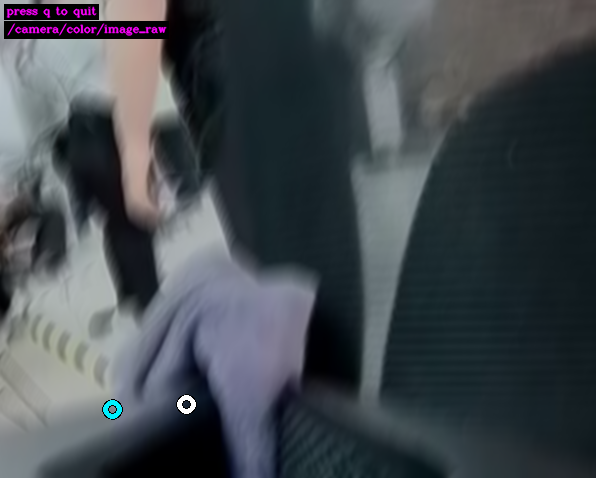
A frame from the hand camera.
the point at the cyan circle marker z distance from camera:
6.2 cm
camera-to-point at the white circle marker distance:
6.9 cm
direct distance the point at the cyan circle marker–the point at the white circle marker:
1.5 cm
